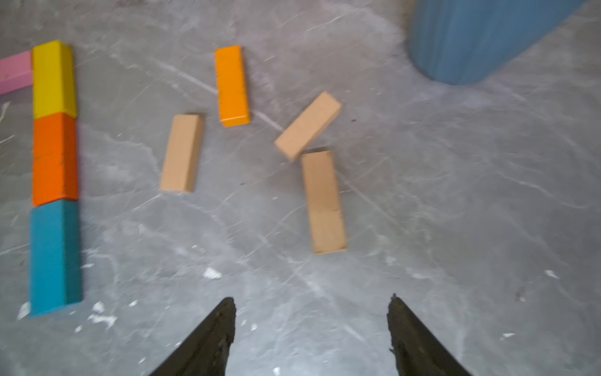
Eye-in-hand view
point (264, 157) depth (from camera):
226 millimeters.
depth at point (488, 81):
241 millimeters.
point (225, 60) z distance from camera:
235 millimeters.
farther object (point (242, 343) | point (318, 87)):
Point (318, 87).
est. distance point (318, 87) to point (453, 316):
250 millimeters.
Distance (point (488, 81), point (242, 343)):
362 millimeters.
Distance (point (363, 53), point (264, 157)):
167 millimeters.
